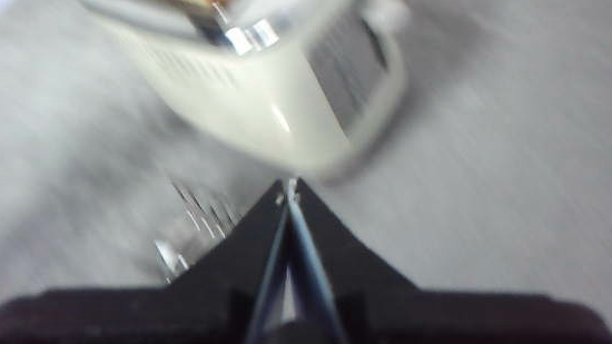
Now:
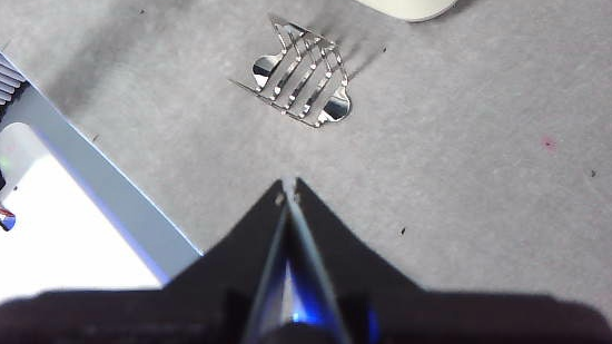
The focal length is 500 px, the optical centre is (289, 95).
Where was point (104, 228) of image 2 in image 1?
out of view
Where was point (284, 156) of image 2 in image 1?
out of view
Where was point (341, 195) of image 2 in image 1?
out of view
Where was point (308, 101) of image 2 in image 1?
hidden
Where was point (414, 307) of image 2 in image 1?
on the gripper
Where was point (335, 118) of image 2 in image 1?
hidden
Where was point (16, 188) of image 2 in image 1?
out of view
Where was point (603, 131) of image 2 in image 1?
[530, 280]
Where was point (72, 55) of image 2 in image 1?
out of view
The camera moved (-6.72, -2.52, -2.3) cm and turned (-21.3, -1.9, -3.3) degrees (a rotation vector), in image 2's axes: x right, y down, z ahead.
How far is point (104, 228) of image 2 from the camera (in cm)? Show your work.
Match in image 1: out of view, so can't triangulate
Depth ≈ 51.8 cm
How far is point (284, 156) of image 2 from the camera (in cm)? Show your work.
Match in image 1: out of view, so can't triangulate
Depth ≈ 47.0 cm
